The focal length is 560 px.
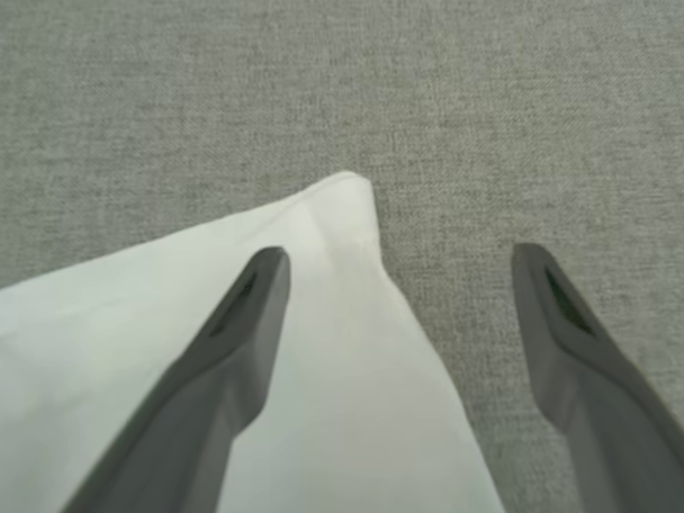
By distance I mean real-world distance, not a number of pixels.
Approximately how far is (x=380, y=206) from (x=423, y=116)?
0.091 ft

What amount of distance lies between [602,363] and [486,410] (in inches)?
1.80

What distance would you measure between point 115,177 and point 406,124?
7.2cm

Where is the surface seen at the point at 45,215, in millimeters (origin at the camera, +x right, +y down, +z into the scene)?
(-68, -10, 131)

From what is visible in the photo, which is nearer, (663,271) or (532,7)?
(663,271)

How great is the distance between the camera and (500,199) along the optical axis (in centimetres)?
13.1

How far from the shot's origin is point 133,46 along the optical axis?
0.487 ft

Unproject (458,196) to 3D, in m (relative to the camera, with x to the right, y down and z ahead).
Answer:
(0.028, -0.014, 0.132)

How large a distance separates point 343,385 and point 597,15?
0.126 metres

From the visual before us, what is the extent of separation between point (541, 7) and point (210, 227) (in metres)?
0.112

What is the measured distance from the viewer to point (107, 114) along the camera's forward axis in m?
0.140

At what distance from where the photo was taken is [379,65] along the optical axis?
145 millimetres

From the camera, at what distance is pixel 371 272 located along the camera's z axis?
124mm

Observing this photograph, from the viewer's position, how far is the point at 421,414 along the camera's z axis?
0.117 meters

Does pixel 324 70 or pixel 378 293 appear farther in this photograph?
pixel 324 70

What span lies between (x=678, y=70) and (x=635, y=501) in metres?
0.129

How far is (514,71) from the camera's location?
0.144 meters

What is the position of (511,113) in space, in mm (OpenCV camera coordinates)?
(44, -37, 139)

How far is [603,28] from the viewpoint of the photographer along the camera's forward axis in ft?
0.490

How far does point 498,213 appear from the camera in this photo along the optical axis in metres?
0.130

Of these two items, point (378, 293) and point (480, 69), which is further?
point (480, 69)
